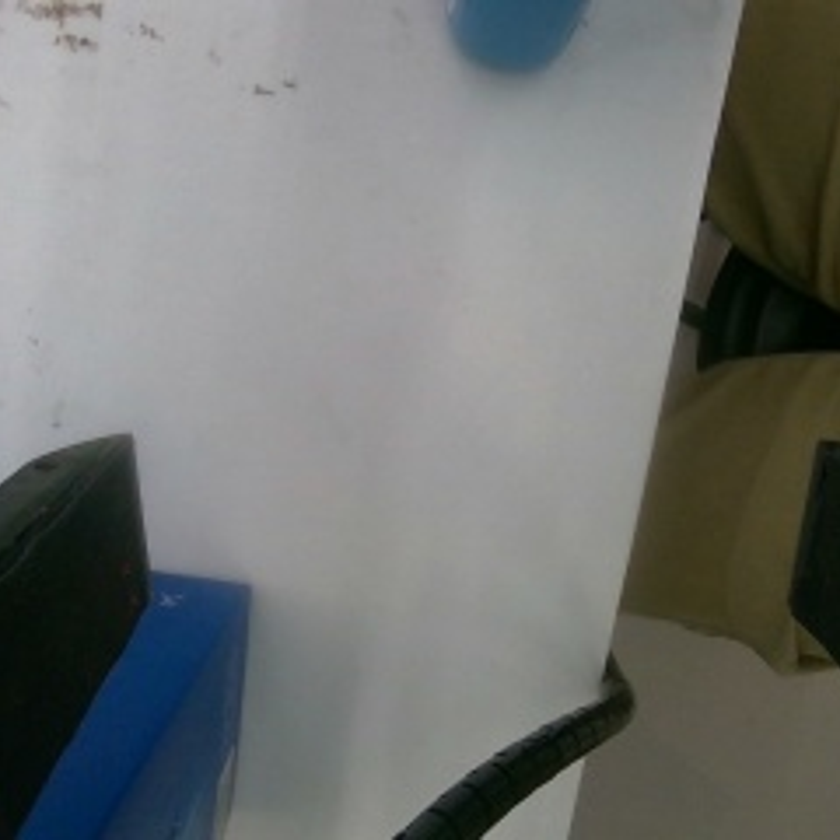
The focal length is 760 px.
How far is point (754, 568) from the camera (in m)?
0.391
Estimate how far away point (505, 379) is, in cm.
27.6
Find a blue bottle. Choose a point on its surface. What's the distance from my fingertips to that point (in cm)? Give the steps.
Where the fingertips would meet: at (457, 472), depth ≈ 11.4 cm
Blue bottle: at (512, 33), depth ≈ 24.2 cm
Ahead = object depth − fingertip depth = 24.2 − 11.4 = 12.8 cm
Right of the fingertips ≈ 2.9 cm
Down from the fingertips ≈ -13.2 cm
Straight-line distance = √(ahead² + right² + down²) = √(12.8² + 2.9² + (-13.2)²) = 18.6 cm
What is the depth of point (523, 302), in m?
0.272
